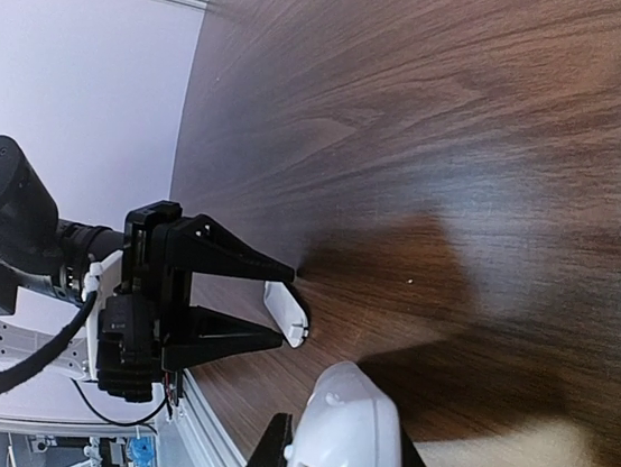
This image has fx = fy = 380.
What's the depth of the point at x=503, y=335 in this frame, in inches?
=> 4.5
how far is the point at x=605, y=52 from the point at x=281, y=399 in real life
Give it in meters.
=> 0.262
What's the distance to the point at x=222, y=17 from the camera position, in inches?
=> 21.8
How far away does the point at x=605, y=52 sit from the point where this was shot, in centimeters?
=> 8.5
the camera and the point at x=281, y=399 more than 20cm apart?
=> Yep
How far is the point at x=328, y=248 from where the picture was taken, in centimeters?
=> 21.4
